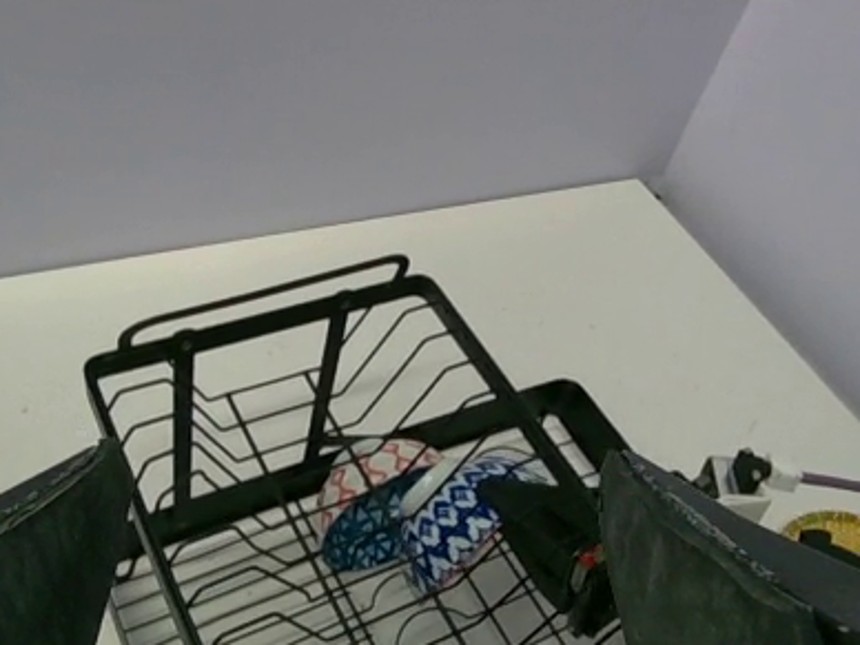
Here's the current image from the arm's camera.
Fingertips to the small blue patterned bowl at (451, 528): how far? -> 384mm
